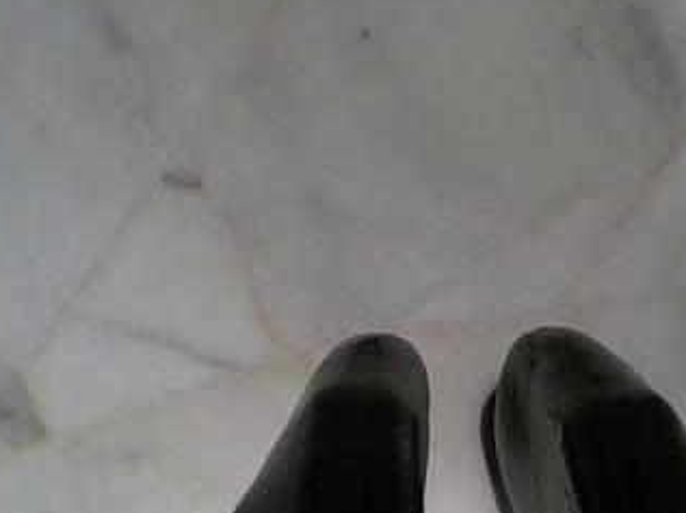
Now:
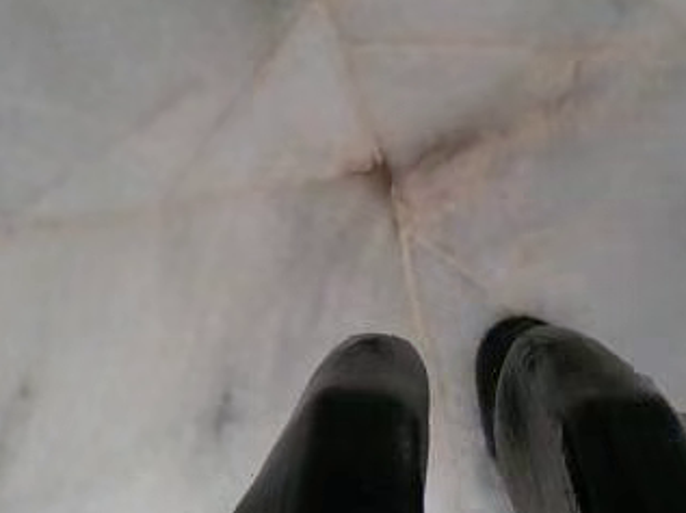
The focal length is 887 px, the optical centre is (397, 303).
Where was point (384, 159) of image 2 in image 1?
out of view
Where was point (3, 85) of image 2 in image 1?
[385, 187]
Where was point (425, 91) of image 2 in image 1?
out of view
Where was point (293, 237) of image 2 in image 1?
out of view
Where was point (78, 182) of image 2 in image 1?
[467, 287]
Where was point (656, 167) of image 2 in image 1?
out of view
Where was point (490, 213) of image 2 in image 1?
out of view
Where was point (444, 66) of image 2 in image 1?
out of view
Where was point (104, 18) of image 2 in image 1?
[493, 119]
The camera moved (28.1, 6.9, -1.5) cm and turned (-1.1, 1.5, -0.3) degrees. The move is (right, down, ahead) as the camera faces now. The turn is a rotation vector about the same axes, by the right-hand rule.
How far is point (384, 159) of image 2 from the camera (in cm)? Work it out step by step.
In image 1: out of view, so can't triangulate
Estimated depth ≈ 66.1 cm
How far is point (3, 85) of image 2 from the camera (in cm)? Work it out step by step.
In image 1: (385, 187)
Lens distortion: small
With the camera's turn undone = (385, 187) rotated by (1.1, -1.5, 0.3) degrees = (362, 169)
Parallax in x = 362 - 3 = 359 px
Pixels from centre = 362 - 397 = -35 px
Depth = (focal length * move right - pixels from centre * move ahead) / parallax = (887 * 28.1 - (-35) * (-1.5)) / 359 = (24924.7 - 52.5) / 359 = 24872.2 / 359 = 69.3 cm
